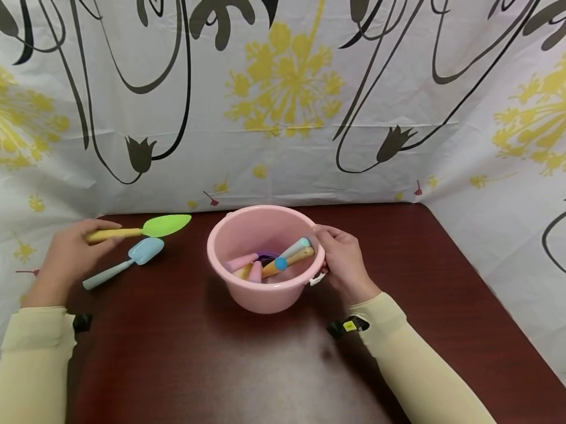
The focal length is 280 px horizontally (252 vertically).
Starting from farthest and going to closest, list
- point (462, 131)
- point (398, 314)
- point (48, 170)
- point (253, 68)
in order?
point (462, 131)
point (48, 170)
point (253, 68)
point (398, 314)

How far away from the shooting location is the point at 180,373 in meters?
0.507

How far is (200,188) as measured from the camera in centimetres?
73.1

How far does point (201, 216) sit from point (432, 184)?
2.135 ft

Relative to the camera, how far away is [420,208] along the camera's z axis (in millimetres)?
889

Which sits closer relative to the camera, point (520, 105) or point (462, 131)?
point (520, 105)

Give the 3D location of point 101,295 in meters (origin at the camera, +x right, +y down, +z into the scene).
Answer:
(-0.418, 0.215, 0.620)

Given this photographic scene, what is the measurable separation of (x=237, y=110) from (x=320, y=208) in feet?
1.481

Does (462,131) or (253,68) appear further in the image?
(462,131)

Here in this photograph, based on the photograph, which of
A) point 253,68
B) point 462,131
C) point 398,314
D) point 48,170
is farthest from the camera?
point 462,131

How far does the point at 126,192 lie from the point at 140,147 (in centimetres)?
17.6

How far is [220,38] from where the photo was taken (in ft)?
1.591

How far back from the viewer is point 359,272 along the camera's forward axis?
46.9 centimetres

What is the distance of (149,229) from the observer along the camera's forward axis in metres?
0.566

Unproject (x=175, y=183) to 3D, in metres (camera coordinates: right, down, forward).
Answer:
(-0.277, -0.082, 0.709)

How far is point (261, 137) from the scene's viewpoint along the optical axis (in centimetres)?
63.6

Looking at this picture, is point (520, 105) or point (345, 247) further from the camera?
point (520, 105)

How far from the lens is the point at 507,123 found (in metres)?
0.589

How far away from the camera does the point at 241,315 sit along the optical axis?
0.581 meters

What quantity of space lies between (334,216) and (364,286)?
0.466 meters

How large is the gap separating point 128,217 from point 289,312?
57.0 cm

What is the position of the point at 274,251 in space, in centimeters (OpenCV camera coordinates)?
(-2.1, 10.0, 63.3)

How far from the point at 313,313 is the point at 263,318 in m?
0.108
